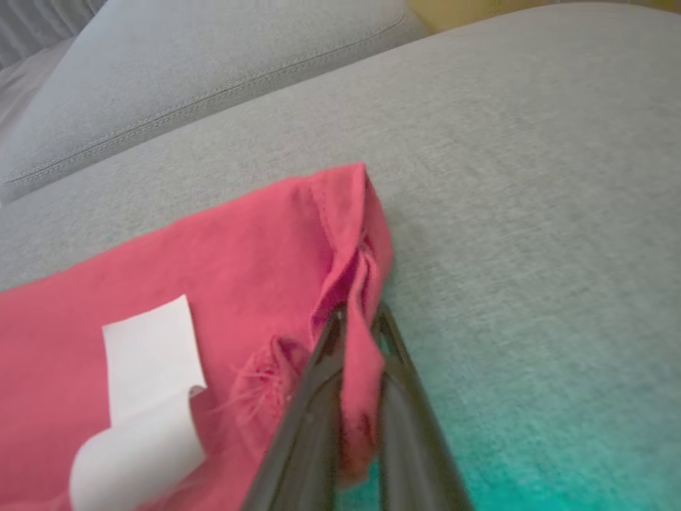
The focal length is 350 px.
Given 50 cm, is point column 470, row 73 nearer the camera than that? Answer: Yes
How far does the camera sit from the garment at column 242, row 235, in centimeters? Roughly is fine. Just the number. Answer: 12
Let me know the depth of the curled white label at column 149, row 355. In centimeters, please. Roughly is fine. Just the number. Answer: 10
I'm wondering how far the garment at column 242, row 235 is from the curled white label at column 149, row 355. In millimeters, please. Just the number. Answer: 46
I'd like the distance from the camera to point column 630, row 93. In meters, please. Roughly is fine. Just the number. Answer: 0.16
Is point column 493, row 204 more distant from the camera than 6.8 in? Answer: No
